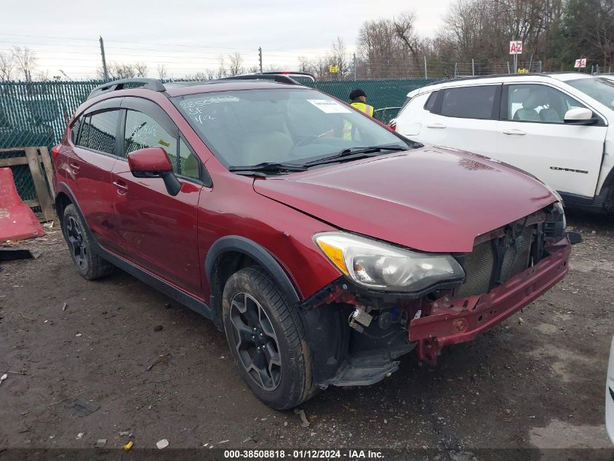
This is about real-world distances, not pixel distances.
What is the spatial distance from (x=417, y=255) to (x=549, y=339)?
1.82 meters

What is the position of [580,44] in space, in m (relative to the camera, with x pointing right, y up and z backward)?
(21.25, 14.43, -39.05)

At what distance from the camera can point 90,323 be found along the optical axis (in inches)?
164

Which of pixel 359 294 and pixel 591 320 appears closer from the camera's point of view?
pixel 359 294

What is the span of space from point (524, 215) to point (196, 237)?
5.99 feet

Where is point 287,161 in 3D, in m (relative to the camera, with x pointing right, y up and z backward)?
(-0.12, 0.42, -3.08)

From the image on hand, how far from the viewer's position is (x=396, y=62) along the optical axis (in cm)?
3478

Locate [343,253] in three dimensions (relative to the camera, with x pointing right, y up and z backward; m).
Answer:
(0.16, -0.10, -2.23)

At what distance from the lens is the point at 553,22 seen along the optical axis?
41.9m

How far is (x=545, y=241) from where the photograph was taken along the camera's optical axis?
9.52 ft

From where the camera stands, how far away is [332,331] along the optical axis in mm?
2445

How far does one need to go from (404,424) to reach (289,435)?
61cm

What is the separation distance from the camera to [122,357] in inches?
141

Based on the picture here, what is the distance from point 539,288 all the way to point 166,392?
2.27 m

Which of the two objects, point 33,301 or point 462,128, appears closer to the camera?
point 33,301

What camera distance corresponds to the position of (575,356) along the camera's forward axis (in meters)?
3.19

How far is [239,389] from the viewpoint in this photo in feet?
10.1

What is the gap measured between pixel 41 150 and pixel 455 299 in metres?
7.75

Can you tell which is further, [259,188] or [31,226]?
[31,226]

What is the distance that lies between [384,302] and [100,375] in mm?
2164

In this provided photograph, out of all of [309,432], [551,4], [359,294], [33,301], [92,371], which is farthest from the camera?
[551,4]

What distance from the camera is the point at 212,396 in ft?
9.94

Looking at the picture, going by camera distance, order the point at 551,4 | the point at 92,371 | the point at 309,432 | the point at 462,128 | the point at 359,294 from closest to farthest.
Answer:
the point at 359,294
the point at 309,432
the point at 92,371
the point at 462,128
the point at 551,4
